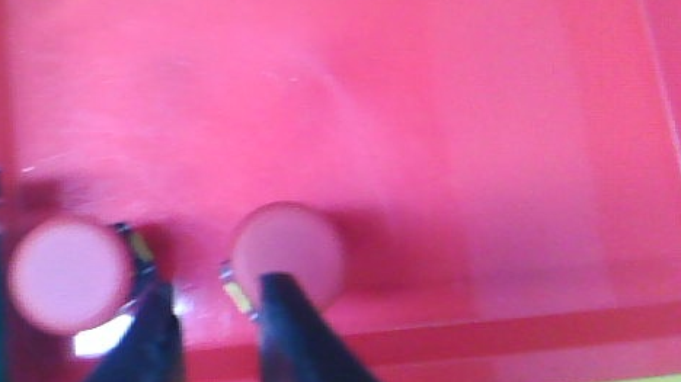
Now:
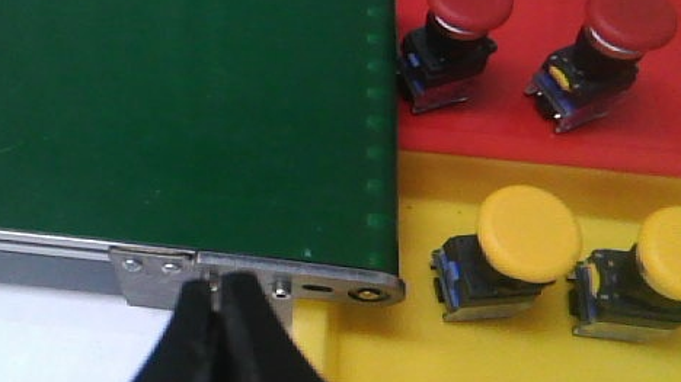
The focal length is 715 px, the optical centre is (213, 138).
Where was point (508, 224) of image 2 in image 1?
out of view
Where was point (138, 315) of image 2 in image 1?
out of view
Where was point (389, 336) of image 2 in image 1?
out of view
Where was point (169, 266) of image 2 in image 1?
out of view
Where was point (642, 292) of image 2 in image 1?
out of view
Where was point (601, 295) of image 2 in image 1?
out of view
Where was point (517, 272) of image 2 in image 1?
out of view
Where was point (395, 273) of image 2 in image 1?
out of view
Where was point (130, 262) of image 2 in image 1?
out of view
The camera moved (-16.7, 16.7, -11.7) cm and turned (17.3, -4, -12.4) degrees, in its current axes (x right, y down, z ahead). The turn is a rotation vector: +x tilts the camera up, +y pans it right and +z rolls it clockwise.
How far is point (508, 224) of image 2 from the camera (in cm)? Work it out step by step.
Match in image 1: out of view, so can't triangulate
Depth ~ 27.1 cm
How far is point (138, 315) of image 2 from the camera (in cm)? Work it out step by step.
Match in image 1: out of view, so can't triangulate
Depth ~ 33.6 cm
